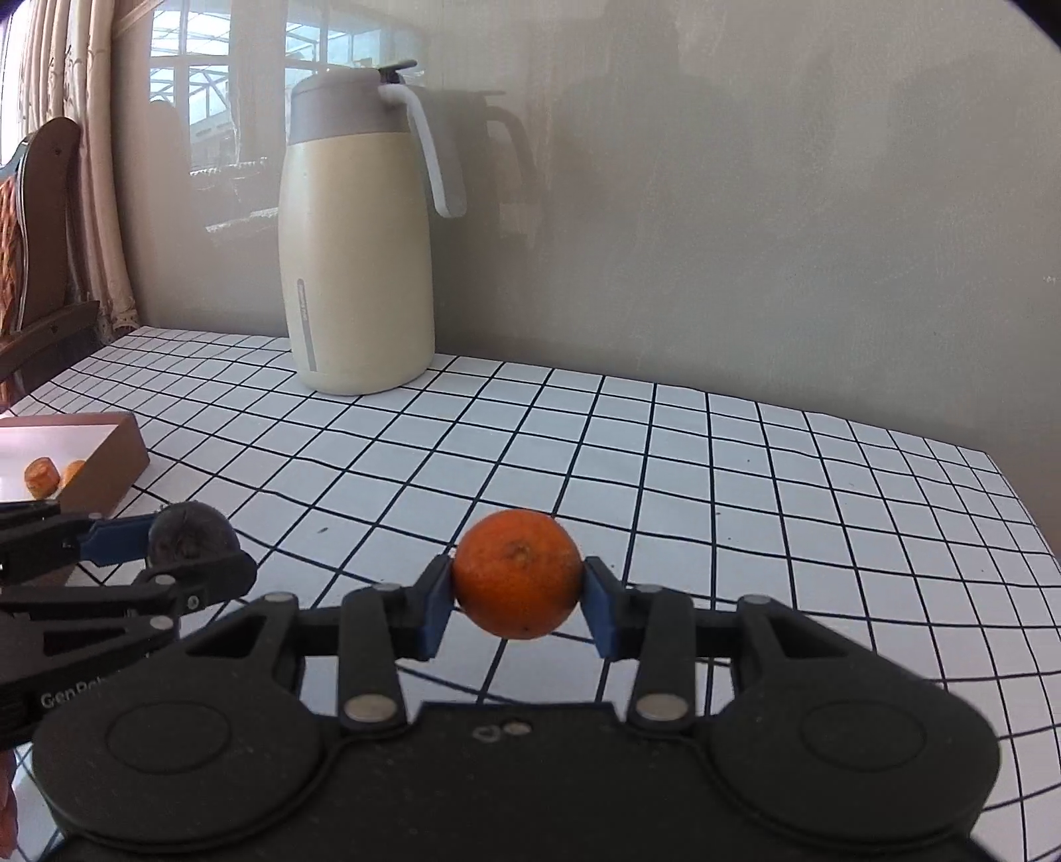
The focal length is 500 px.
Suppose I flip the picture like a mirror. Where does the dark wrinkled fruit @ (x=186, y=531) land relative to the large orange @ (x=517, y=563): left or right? Right.
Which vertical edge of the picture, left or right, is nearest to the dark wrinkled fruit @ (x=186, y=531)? Left.
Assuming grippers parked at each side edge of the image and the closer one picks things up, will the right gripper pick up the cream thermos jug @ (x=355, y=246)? No.
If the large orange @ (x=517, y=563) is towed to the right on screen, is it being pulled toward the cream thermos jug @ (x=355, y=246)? No.
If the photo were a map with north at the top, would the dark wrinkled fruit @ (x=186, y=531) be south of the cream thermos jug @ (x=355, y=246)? Yes.
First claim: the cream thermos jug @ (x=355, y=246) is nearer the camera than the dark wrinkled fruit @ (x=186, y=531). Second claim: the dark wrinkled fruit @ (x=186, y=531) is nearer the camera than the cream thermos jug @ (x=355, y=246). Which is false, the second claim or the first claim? The first claim.
